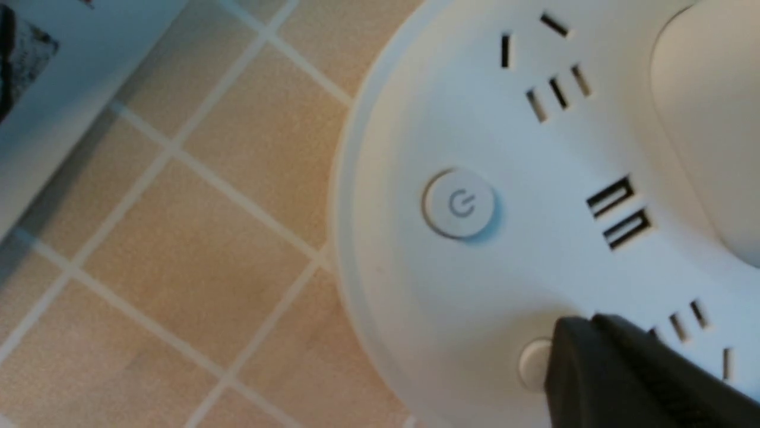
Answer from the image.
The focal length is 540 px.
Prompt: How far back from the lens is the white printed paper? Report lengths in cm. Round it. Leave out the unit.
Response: 13

